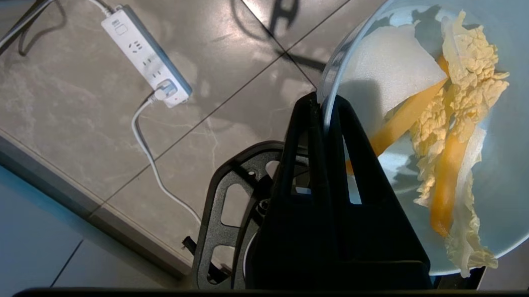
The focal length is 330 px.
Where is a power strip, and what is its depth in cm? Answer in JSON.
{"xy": [123, 25], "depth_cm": 63.9}
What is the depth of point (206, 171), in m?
0.83
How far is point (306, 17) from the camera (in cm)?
68.5
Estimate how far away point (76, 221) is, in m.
0.82
